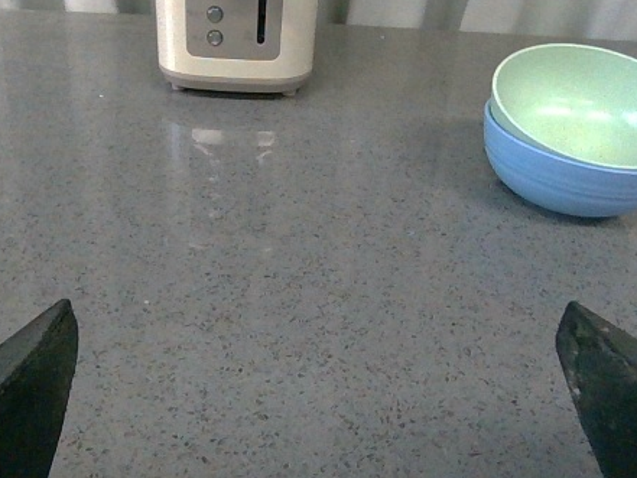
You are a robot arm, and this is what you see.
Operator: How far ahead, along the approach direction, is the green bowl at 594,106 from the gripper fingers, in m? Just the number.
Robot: 0.34
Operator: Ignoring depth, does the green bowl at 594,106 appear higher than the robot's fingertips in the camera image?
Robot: yes
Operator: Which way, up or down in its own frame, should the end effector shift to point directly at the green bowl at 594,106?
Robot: down
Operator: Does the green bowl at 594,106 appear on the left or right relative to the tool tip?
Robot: right
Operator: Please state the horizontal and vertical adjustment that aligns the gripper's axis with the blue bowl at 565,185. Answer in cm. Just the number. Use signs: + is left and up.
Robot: [-19, -10]
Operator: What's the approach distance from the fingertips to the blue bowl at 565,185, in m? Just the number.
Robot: 0.24
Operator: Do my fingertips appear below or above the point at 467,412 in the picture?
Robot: above
